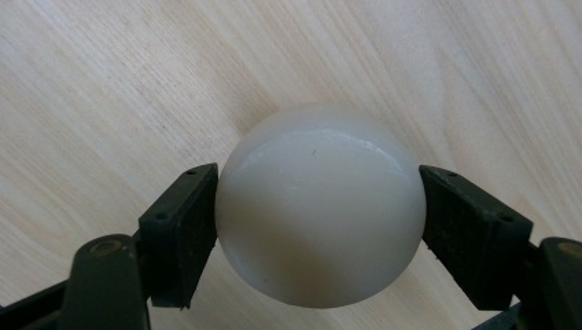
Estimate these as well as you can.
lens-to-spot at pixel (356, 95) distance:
13.4 cm.
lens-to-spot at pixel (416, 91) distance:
13.4 cm.
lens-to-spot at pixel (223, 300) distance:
16.7 cm.
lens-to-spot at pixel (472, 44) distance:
12.8 cm.
